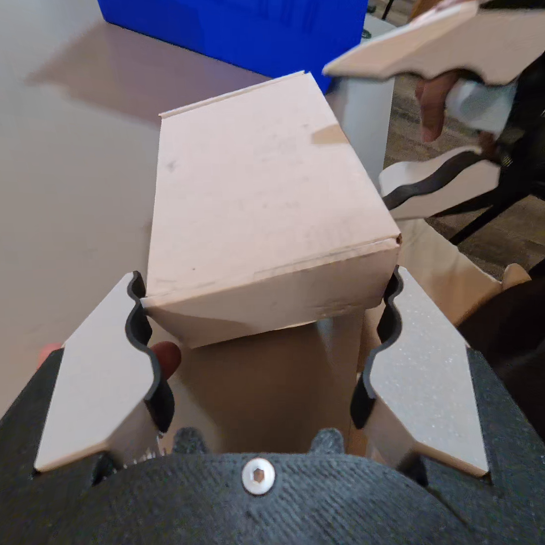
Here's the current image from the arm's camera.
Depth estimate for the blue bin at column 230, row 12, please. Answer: about 11.5 inches
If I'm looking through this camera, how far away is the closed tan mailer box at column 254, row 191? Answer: about 5.2 inches
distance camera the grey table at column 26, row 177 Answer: about 8.0 inches
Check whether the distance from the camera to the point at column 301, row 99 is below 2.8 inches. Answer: no
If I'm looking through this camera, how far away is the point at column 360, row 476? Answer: about 1.9 inches
